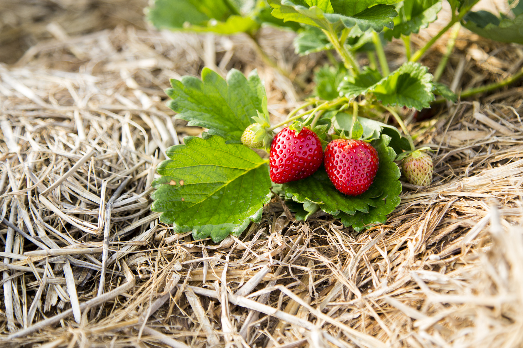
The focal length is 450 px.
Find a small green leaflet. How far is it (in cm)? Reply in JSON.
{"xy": [211, 187], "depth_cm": 23.3}
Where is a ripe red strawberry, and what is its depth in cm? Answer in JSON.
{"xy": [351, 165], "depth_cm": 21.0}
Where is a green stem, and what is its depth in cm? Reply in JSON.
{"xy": [494, 84], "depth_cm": 28.0}
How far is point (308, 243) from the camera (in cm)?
22.2
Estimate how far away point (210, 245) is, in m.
0.226
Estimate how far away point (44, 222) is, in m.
0.228
